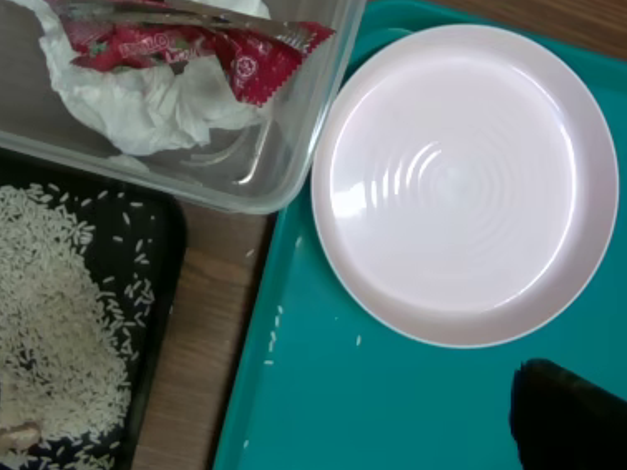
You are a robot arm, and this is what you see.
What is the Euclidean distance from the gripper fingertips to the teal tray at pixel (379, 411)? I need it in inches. 10.4
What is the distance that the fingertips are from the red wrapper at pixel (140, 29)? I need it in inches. 7.8
